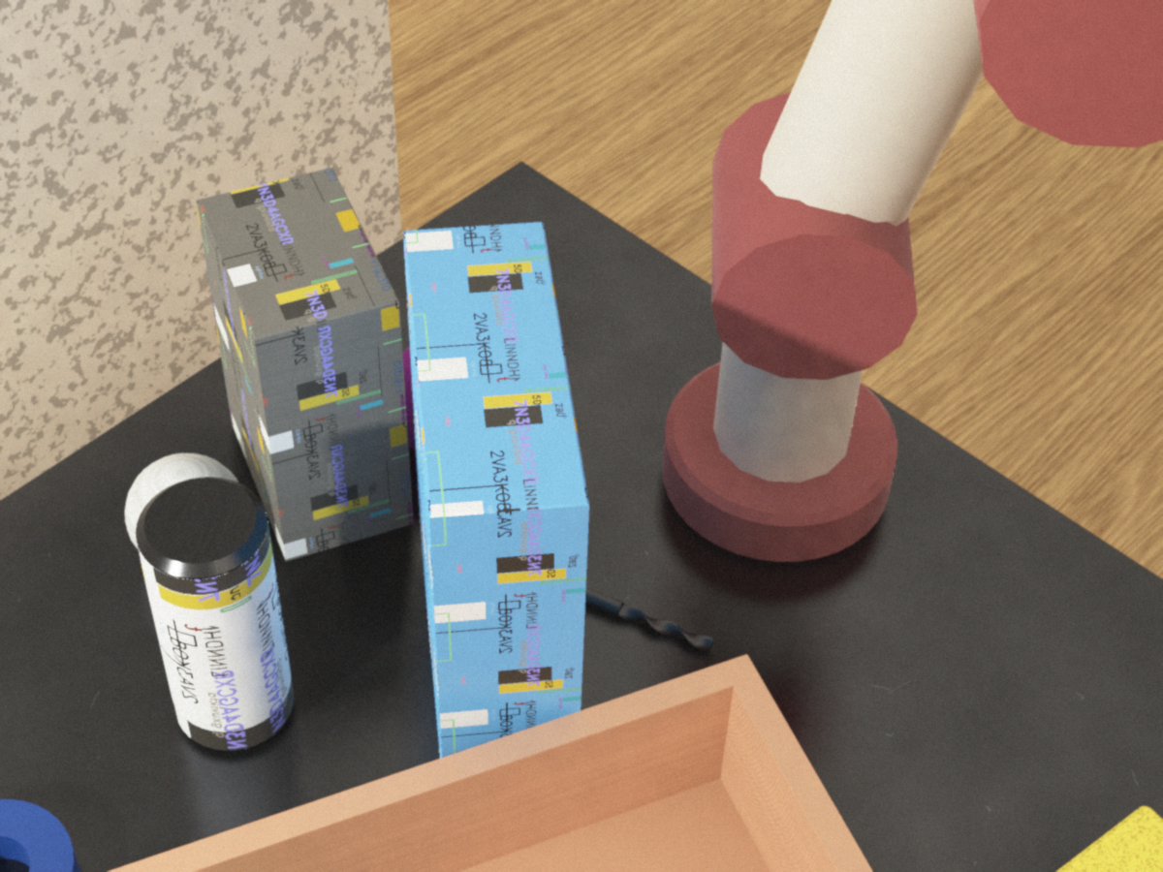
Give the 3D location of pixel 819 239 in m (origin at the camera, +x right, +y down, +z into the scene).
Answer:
(0.098, -0.081, 0.810)

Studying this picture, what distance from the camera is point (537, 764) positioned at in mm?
801

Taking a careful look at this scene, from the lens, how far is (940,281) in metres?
2.104

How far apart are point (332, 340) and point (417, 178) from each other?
1.364 metres

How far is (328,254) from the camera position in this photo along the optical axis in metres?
0.872

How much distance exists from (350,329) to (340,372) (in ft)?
0.083

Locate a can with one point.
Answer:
(217, 611)

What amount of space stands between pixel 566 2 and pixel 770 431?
159.4 cm

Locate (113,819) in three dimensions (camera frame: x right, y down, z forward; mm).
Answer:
(-203, 167, 855)

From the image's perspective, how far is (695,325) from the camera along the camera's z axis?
41.97 inches

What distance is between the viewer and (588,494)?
0.984 meters

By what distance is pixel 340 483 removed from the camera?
3.036ft

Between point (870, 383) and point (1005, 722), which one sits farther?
point (870, 383)

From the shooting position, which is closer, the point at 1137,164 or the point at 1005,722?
the point at 1005,722

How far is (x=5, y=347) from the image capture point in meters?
1.101

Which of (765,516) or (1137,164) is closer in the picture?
(765,516)

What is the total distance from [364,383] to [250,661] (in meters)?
0.136

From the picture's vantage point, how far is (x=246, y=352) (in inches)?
34.35
